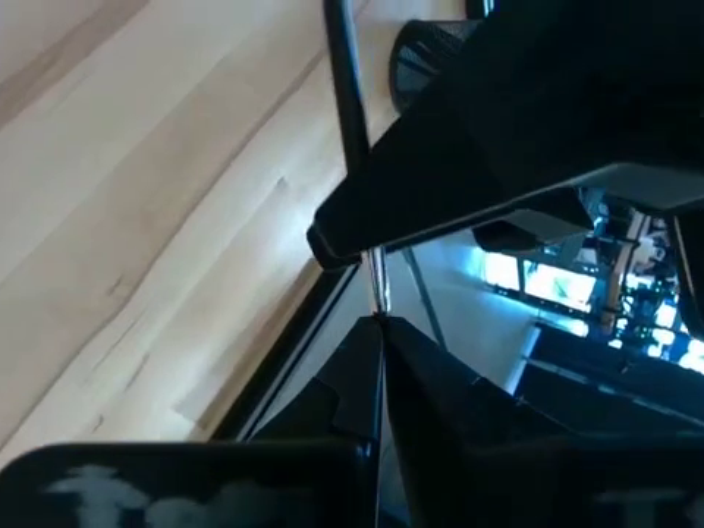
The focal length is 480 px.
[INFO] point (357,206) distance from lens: 0.098 meters.
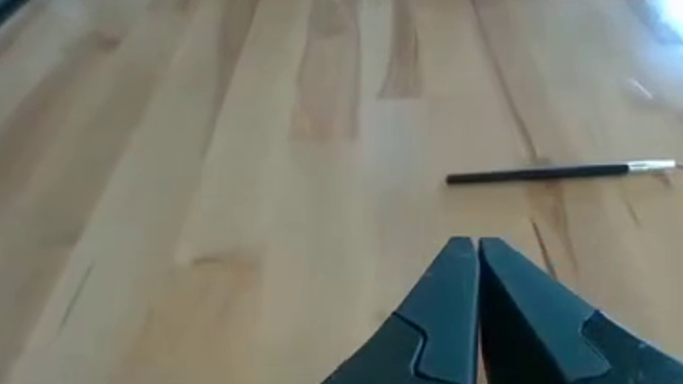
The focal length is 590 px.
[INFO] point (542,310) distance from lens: 0.073 meters.
